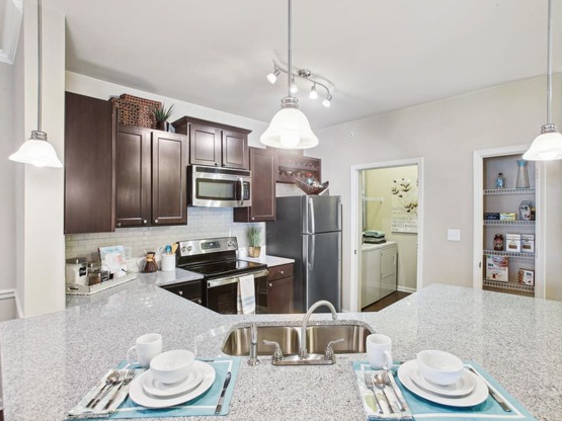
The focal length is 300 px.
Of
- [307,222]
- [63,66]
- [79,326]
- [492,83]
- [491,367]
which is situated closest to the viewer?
[491,367]

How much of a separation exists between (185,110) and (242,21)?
167cm

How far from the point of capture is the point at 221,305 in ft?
9.33

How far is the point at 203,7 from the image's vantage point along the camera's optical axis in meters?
1.78

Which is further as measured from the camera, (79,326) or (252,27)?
(252,27)

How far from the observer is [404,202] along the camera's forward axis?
5102mm

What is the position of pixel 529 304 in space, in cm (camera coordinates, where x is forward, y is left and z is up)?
(173, -148, -56)

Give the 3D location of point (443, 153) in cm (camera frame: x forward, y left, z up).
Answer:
(312, -172, 60)

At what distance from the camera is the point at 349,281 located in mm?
3962

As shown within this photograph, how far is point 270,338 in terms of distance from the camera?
1.48 metres

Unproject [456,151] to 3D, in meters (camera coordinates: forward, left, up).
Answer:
(3.02, -1.80, 0.61)

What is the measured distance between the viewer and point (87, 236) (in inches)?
105

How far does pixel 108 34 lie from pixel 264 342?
2197 mm

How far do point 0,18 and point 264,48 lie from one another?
1.61 m

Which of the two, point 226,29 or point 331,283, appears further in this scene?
point 331,283

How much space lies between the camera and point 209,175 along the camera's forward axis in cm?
307

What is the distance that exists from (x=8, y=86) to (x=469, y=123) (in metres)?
3.98

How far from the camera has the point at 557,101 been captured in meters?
2.44

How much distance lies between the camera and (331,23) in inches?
73.8

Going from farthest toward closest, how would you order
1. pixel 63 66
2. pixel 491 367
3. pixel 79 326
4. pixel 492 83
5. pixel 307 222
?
pixel 307 222
pixel 492 83
pixel 63 66
pixel 79 326
pixel 491 367

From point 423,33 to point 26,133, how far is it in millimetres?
2455

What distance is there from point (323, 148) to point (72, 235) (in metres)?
3.10

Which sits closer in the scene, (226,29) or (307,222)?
(226,29)
